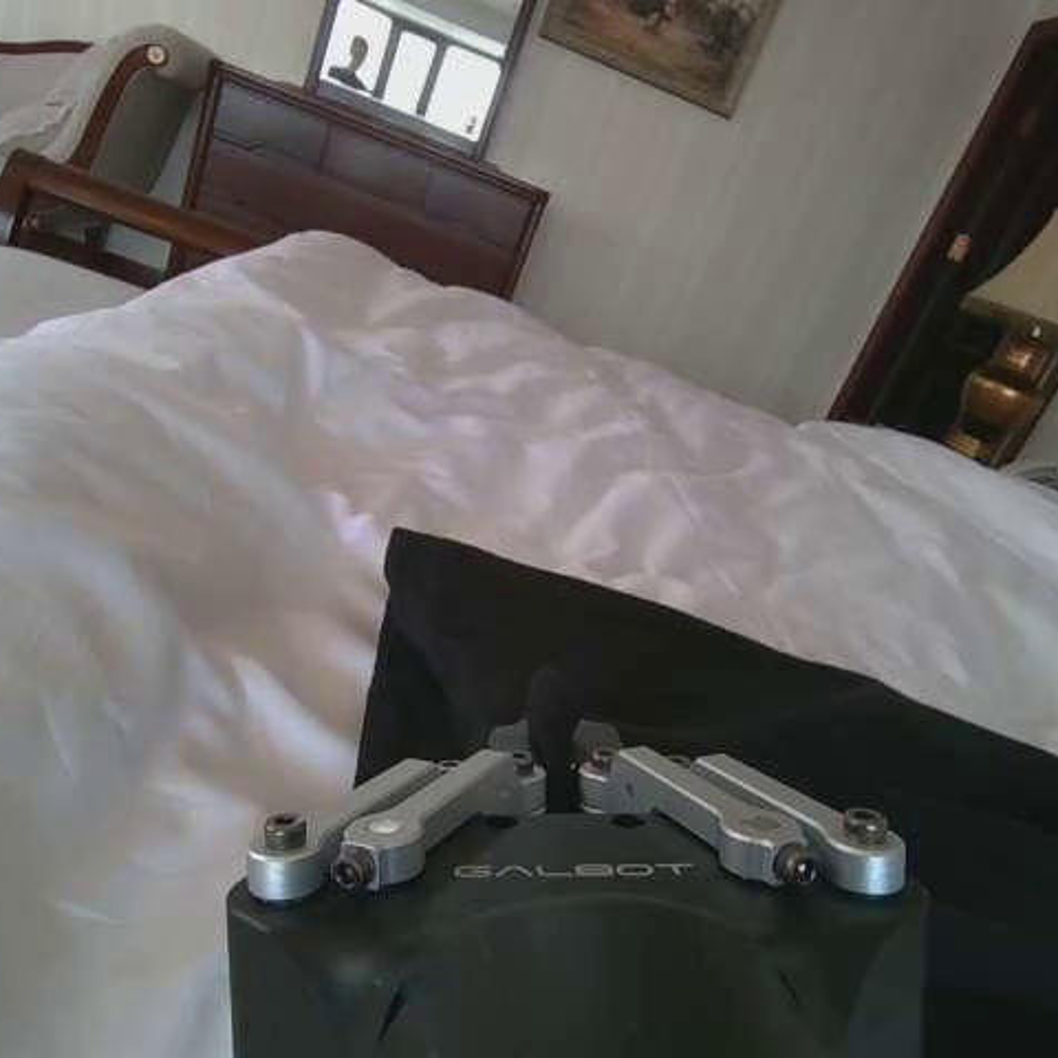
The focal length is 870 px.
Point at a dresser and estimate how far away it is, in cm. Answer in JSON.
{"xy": [287, 164], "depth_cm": 281.9}
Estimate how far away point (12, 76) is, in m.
2.925
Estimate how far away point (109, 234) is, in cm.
325.1
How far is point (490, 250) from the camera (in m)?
2.994
